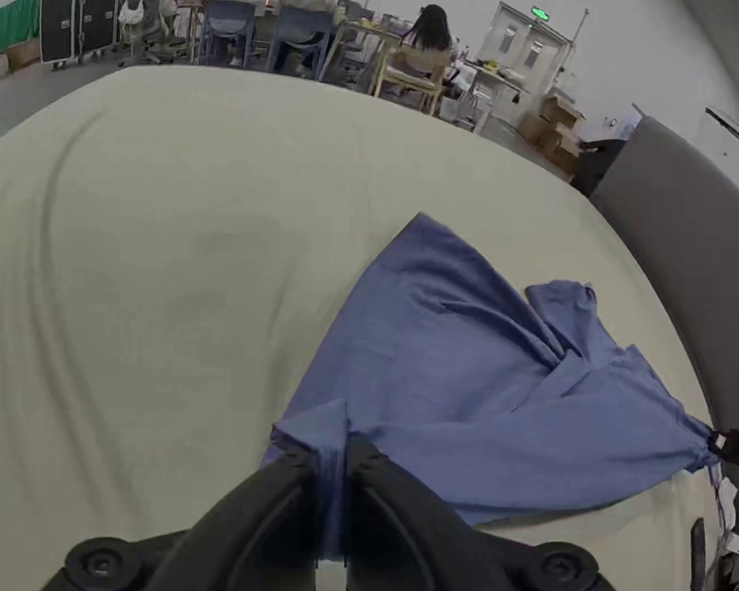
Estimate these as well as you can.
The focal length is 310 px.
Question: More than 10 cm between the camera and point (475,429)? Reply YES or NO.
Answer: YES.

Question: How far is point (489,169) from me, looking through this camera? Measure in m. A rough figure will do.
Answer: It's 0.81 m away.

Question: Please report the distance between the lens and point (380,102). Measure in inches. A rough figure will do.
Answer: About 38 in from the camera.

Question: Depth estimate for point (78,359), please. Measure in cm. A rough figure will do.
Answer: It's about 18 cm away.

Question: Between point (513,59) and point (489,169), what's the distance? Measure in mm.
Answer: Roughly 5945 mm in a straight line.

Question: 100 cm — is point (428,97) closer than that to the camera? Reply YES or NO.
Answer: NO.

